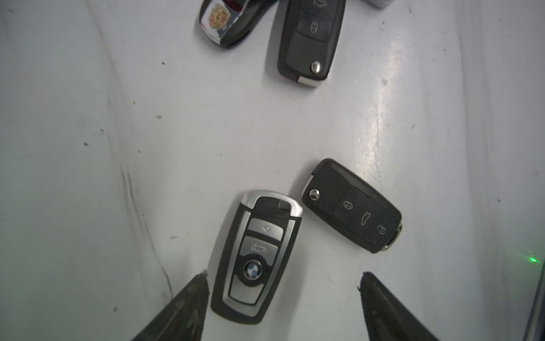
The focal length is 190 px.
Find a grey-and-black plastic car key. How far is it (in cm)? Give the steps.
Pixel: (313, 20)
Endpoints: (282, 34), (336, 44)
Size in pixels = √((336 - 282)² + (44 - 34)²) = 55 px
Physical size ≈ 3.2 cm
Distance = focal length × physical size / size in pixels = 190 × 3.2 / 55 = 11.1 cm
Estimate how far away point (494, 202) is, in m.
0.142
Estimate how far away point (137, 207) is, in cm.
12.0
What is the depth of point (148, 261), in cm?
12.2
